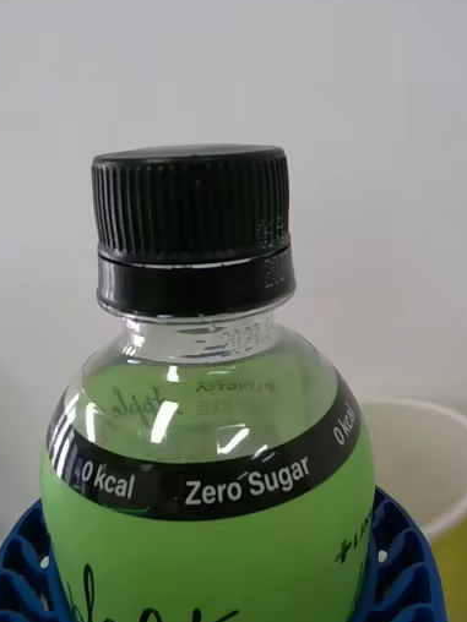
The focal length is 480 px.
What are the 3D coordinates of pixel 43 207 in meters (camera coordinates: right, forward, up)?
(-0.198, 0.493, 0.108)

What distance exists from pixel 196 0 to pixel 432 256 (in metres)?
0.26

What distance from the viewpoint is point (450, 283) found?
0.34m

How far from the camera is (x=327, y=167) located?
0.36m

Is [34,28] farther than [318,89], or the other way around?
[34,28]

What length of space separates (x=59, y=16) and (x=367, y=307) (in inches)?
14.53

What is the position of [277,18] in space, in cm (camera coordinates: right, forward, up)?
(3.2, 34.9, 21.1)

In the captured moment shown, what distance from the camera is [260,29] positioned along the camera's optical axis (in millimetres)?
356

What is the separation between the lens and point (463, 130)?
1.039 ft

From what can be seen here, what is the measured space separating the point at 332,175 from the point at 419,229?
74 millimetres

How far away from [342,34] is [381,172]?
9.7 cm

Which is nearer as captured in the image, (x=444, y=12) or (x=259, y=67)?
(x=444, y=12)

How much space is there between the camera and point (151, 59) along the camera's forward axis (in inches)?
15.68

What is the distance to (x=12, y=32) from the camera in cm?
44.4

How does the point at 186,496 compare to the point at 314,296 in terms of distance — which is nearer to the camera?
the point at 186,496

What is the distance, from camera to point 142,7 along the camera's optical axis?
38.9cm

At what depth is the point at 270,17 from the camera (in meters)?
0.35
